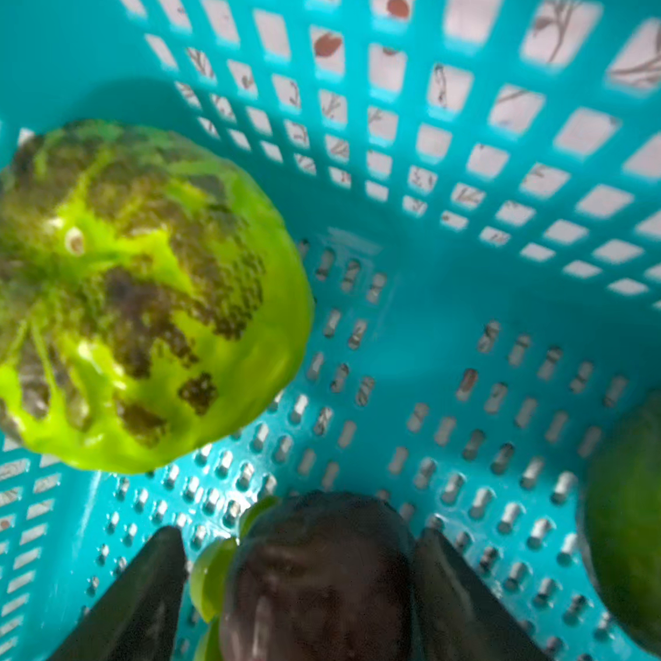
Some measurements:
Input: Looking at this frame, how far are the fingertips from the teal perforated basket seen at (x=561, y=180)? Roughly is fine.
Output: It's 10 centimeters.
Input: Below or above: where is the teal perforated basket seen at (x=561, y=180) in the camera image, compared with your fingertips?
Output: The teal perforated basket seen at (x=561, y=180) appears above the fingertips in the camera image.
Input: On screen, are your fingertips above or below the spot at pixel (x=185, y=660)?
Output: In the frame, the fingertips are above the spot at pixel (x=185, y=660).
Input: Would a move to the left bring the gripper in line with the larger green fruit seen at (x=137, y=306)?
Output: Yep
